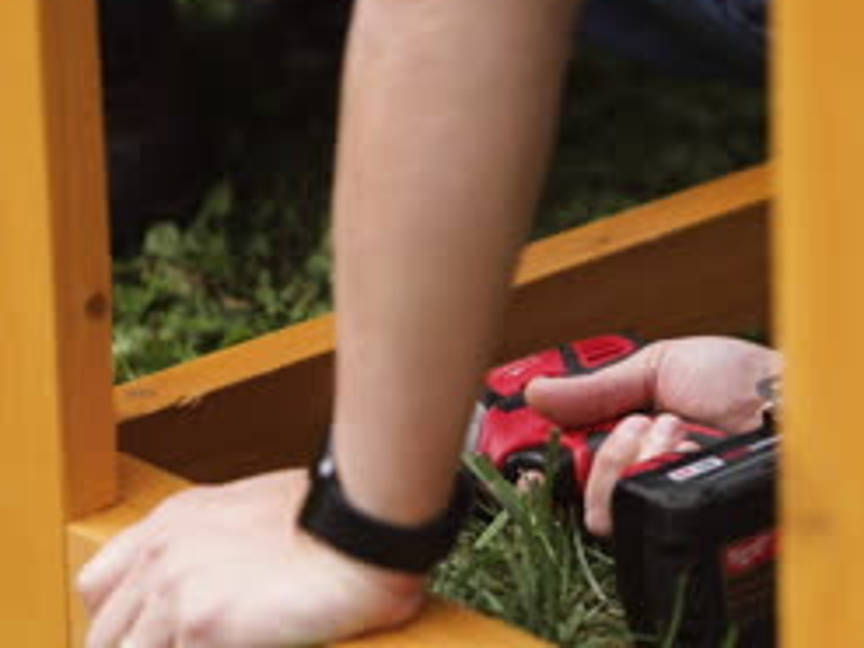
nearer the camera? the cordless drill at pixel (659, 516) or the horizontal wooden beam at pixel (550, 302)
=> cordless drill
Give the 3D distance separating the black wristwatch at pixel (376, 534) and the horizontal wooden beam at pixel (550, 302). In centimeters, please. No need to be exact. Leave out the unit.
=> 55
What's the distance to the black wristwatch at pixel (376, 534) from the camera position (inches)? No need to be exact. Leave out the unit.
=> 63
